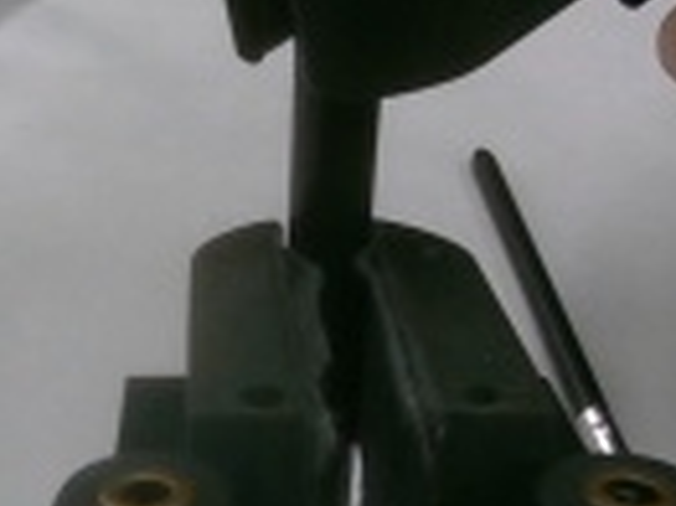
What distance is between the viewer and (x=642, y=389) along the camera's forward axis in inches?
10.55

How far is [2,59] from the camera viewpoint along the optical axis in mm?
321

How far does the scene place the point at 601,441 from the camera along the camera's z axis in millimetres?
246

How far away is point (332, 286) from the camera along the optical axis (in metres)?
0.09

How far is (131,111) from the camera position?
0.31 metres

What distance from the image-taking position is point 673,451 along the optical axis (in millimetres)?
253

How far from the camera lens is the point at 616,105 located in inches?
14.76

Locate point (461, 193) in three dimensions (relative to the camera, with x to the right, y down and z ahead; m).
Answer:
(0.033, -0.016, 0.317)

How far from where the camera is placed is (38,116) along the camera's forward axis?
0.30m

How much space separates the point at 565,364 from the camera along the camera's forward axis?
0.859ft

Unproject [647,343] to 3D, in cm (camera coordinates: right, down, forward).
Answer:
(7.4, 2.2, 28.2)

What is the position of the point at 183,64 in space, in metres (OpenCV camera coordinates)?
(-0.048, -0.058, 0.340)
